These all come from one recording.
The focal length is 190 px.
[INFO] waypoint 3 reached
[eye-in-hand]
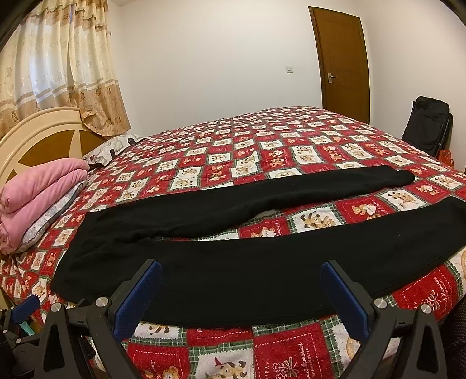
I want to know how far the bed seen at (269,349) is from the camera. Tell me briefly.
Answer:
Roughly 0.151 m from the viewpoint.
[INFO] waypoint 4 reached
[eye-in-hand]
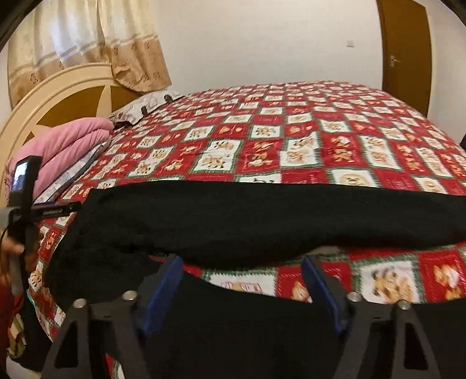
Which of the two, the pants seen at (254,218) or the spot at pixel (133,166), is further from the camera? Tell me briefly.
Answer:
The spot at pixel (133,166).
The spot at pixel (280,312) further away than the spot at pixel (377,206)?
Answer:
nope
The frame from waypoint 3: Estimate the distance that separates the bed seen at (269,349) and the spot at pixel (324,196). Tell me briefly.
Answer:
~0.272 m
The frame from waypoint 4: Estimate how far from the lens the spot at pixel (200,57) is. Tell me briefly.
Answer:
Around 1.655 m.
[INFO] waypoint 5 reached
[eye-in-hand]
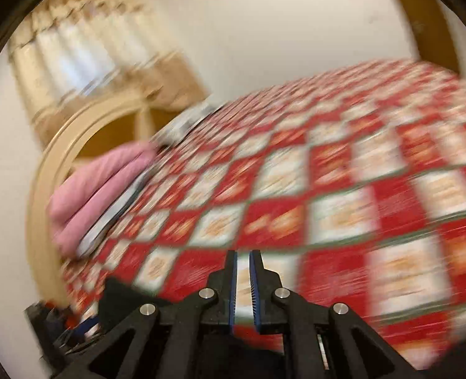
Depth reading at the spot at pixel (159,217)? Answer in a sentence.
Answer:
I'd say 0.423 m.
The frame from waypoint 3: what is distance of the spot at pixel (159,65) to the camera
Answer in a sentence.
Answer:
The camera is 1.755 m from the spot at pixel (159,65).
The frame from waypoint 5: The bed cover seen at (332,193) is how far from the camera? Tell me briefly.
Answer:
Somewhere near 0.245 m.
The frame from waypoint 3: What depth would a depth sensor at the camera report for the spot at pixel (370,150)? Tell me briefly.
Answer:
Roughly 0.526 m from the viewpoint.
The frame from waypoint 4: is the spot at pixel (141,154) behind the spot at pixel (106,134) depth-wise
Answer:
nope
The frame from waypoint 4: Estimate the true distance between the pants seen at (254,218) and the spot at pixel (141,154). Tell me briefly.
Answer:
0.453 m
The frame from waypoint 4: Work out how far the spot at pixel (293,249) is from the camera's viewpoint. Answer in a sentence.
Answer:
The camera is 0.199 m from the spot at pixel (293,249).
